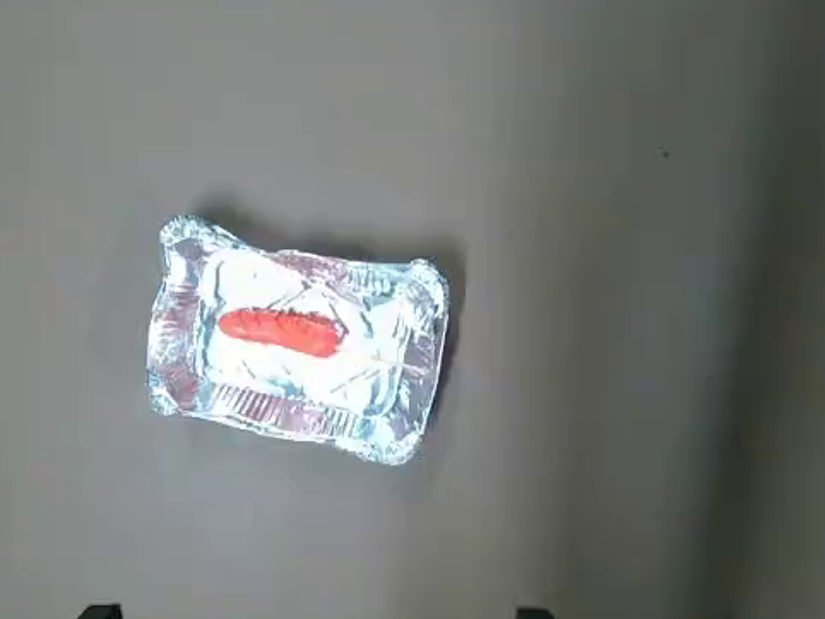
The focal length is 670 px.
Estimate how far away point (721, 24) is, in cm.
48.2
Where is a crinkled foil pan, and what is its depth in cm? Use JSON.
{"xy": [411, 382], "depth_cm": 52.6}
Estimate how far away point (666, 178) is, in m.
0.507
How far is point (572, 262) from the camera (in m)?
0.526
